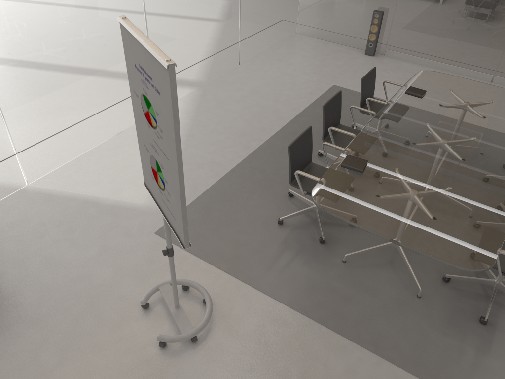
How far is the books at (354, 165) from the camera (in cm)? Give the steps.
Edge pixels: (343, 160), (365, 167)
Real size ≈ 19.4 cm
Size in pixels = √((365 − 343)² + (167 − 160)²) = 23 px
Focal length ≈ 440 px
Distance = focal length × real size ÷ size in pixels = 440 × 19.4 ÷ 23 = 371.1 cm
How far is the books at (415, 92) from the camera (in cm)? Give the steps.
Edge pixels: (406, 89), (425, 95)
Real size ≈ 20.3 cm
Size in pixels = √((425 − 406)² + (95 − 89)²) = 20 px
Distance = focal length × real size ÷ size in pixels = 440 × 20.3 ÷ 20 = 446.6 cm
